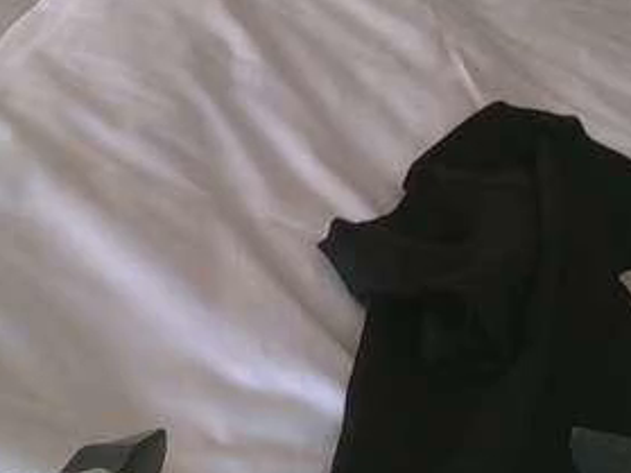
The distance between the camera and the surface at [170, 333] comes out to 385 mm.
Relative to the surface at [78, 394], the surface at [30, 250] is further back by 75 mm.
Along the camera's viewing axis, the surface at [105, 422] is 327 mm out.
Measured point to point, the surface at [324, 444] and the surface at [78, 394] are 96 mm apart.
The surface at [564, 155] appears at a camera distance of 621 mm.
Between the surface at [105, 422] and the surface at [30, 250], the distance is 118 mm.
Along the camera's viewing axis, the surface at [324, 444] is 347 mm out.
